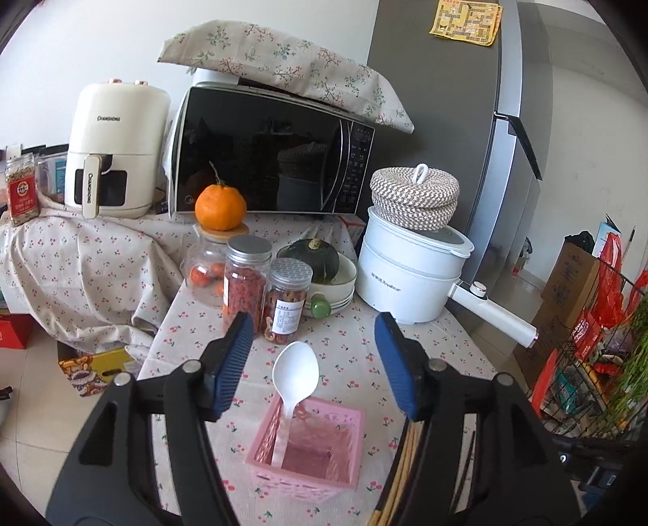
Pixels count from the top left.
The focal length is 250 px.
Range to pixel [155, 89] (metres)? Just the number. 0.345
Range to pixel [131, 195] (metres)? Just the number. 0.401
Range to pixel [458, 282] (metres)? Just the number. 0.428
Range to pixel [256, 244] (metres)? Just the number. 0.306
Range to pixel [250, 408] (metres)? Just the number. 0.242
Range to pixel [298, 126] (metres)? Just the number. 0.468
